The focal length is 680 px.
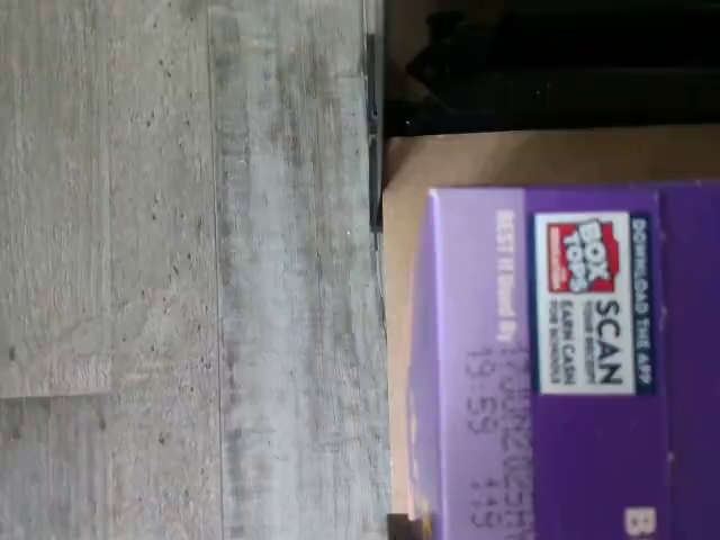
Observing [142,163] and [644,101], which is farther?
[142,163]

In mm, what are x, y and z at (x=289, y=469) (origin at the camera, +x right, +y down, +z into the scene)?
(-43, 100, 362)

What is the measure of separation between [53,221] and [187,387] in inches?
4.58

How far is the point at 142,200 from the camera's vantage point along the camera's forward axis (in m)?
0.372

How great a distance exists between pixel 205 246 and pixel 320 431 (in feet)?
0.387

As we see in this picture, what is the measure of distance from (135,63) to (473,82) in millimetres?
221

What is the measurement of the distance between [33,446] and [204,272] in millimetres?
127

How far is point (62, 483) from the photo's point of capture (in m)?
0.360

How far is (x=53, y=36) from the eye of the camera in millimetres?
378

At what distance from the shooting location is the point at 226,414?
0.364 m

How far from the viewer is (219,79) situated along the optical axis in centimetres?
37.8

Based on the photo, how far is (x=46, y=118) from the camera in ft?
1.231

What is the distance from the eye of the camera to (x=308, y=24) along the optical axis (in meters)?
0.381

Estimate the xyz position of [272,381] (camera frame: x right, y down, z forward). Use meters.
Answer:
(-0.052, 0.054, 0.365)

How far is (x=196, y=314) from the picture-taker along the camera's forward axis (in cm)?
36.8

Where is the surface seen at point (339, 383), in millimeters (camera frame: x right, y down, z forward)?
(-16, 55, 366)

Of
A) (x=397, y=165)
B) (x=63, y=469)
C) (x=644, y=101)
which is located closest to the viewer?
(x=644, y=101)

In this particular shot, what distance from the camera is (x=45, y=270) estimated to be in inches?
14.52

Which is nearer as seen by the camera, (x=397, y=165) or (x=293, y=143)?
(x=397, y=165)

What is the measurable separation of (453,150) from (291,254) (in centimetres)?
11.6

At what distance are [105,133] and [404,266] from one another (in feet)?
0.635

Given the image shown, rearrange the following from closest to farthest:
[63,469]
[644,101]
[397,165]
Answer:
[644,101], [397,165], [63,469]

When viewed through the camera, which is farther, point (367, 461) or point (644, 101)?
point (367, 461)
